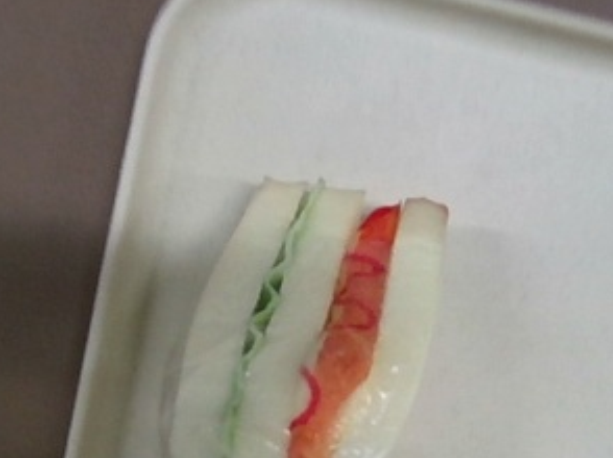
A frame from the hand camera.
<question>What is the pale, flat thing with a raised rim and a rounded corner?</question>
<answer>It is a tray.</answer>
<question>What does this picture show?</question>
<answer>It shows a white-bread sandwich with green and reddish fillings on a pale tray.</answer>
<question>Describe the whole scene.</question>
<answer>A sandwich with white bread and layers of green and orange-red filling lies on an off-white tray. The tray has a raised rim and a rounded corner, and it rests on a plain brownish-grey surface. The sandwich runs off the bottom edge of the picture.</answer>
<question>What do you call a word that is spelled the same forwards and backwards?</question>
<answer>It is called a palindrome.</answer>
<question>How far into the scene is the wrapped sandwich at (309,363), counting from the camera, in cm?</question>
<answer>I'd say 14.9 cm.</answer>
